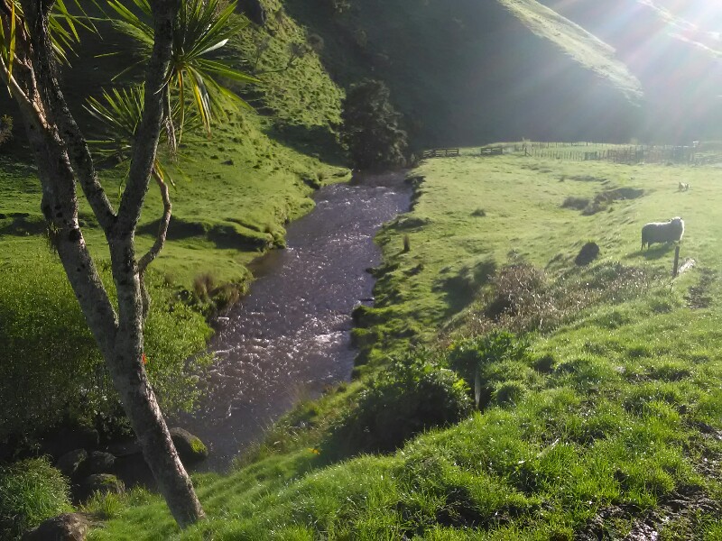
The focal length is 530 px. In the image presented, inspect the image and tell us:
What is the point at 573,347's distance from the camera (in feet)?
49.0

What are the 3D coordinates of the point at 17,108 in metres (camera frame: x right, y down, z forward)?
(-39.51, -18.64, 61.00)

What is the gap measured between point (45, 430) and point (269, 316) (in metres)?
15.3

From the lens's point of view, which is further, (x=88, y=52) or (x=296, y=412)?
(x=88, y=52)

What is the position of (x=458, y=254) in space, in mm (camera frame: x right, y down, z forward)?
(7880, -1283, 43062)

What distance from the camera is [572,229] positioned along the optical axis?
1606 inches

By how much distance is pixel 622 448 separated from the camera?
943 cm

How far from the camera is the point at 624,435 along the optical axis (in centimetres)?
980

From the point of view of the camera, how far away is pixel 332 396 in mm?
24438

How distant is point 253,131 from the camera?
76.0 metres

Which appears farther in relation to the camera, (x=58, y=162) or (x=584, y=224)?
(x=584, y=224)

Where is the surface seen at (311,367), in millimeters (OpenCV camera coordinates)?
(-2776, 5476, 29922)

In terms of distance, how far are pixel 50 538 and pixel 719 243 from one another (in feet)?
95.6

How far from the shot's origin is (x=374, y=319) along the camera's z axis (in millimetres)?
34156

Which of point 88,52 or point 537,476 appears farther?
point 88,52

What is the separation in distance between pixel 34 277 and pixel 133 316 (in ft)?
50.5

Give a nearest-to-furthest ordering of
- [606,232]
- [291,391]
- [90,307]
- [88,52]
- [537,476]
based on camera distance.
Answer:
1. [537,476]
2. [90,307]
3. [291,391]
4. [606,232]
5. [88,52]

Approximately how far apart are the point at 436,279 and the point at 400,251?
8.96 m

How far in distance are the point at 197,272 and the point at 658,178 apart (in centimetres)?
5201

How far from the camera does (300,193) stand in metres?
65.7

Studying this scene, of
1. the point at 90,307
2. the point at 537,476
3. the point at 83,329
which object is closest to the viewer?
the point at 537,476

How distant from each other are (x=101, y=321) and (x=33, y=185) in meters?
47.6

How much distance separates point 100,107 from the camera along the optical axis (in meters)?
12.3
